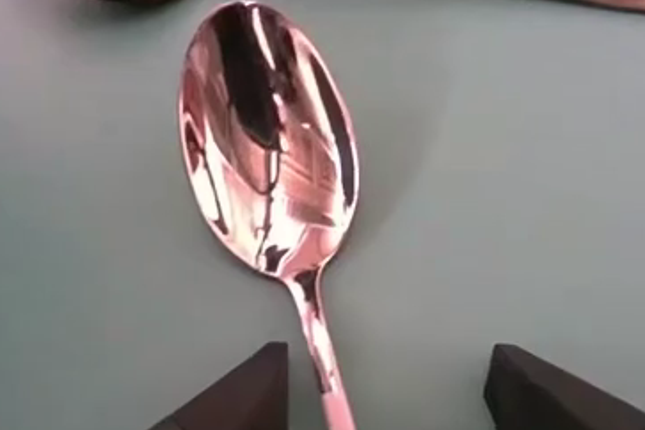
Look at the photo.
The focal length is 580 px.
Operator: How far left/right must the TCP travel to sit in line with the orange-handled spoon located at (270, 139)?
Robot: Left by 0.022m.
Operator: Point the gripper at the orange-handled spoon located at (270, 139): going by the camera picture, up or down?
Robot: Up.
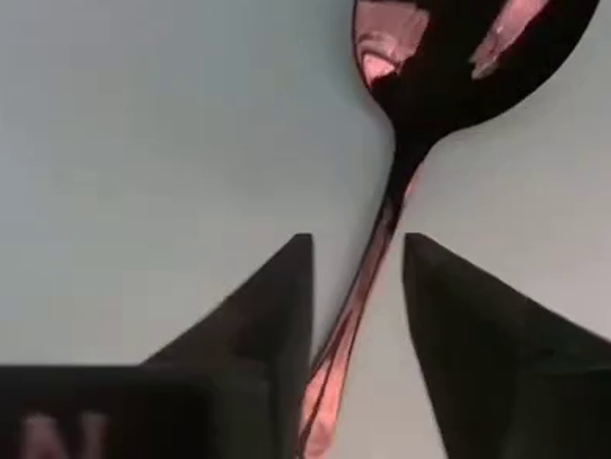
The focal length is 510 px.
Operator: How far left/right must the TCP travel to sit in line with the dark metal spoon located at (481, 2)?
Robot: Right by 0.016m.
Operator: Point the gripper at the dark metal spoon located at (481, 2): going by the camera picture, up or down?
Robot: Up.
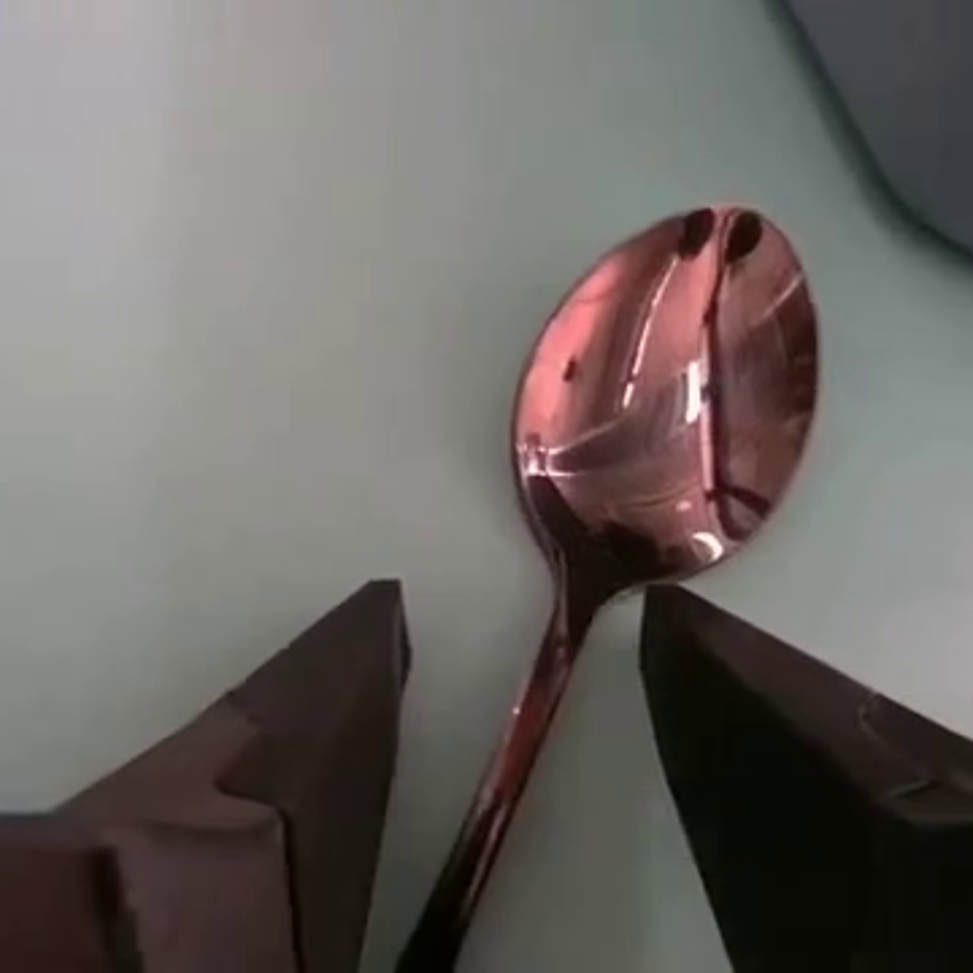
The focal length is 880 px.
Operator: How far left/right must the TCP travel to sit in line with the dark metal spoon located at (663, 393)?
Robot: Right by 0.016m.
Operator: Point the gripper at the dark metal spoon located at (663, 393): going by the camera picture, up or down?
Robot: Up.
